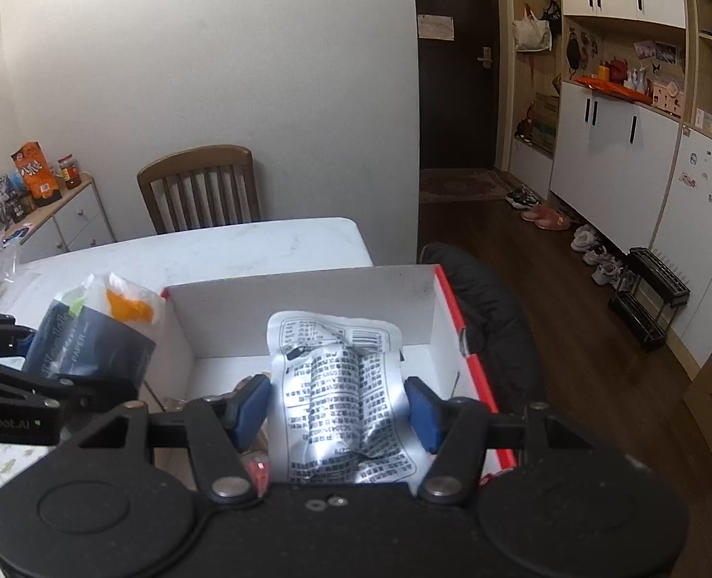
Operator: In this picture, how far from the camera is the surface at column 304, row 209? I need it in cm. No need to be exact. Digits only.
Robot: 134
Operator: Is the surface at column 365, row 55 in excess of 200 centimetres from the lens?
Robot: no
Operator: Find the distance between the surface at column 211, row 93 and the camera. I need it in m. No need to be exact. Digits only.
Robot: 1.03
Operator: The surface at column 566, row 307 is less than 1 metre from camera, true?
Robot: no
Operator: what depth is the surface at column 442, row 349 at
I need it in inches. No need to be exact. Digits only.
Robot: 13
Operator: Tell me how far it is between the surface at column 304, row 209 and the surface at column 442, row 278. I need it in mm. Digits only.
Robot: 1099
